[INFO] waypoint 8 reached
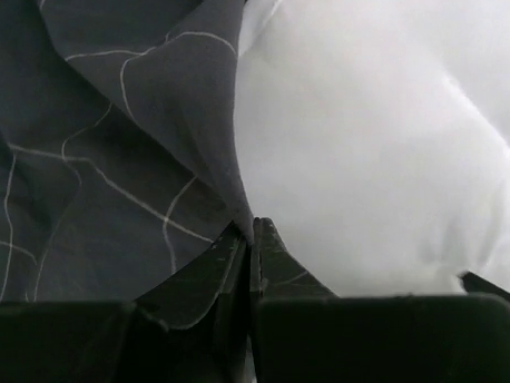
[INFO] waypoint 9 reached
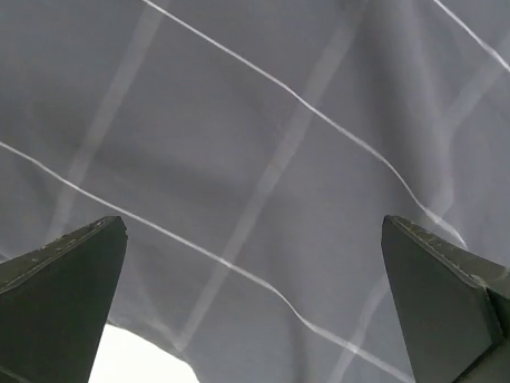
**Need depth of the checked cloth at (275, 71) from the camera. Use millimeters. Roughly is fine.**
About 220 mm from the camera.

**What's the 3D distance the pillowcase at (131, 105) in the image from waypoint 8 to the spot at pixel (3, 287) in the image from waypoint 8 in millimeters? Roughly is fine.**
Approximately 122 mm.

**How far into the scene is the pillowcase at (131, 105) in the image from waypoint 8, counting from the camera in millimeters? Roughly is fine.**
Somewhere near 161 mm.

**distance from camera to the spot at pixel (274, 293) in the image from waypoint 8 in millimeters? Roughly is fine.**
82 mm, roughly.

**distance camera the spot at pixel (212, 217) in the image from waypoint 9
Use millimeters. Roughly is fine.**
It's about 231 mm away.

